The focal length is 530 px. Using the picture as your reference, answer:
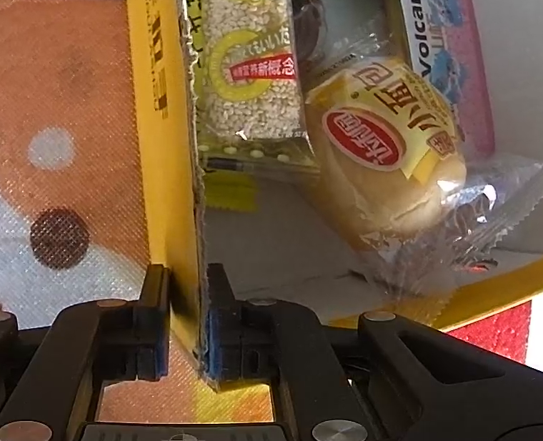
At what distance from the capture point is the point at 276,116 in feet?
0.534

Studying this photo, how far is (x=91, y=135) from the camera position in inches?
7.31

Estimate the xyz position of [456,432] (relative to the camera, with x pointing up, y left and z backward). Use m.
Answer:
(-0.028, -0.025, -0.065)

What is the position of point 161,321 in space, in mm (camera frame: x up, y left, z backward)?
(-21, 22, -105)

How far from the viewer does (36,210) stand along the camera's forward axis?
0.588 ft

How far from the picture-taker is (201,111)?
16.1 centimetres

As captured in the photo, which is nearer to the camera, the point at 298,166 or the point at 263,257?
the point at 298,166

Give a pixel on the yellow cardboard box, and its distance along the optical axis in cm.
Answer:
(162, 20), 12.6 cm

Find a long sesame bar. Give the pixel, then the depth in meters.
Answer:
(251, 20), 0.162 meters

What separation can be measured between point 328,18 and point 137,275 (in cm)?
12.7

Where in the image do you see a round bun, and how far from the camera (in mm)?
(387, 149), 163 mm

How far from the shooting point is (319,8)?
205 millimetres

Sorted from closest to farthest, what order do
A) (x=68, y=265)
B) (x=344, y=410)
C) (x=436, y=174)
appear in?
(x=344, y=410)
(x=436, y=174)
(x=68, y=265)

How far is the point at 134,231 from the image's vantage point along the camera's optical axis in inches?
7.61

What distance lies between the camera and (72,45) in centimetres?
18.0

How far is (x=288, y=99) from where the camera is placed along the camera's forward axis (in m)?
0.163

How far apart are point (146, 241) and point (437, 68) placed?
0.452ft

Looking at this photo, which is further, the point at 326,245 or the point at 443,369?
the point at 326,245

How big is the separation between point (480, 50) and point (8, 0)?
0.661 ft

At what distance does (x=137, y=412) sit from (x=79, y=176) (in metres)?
0.095
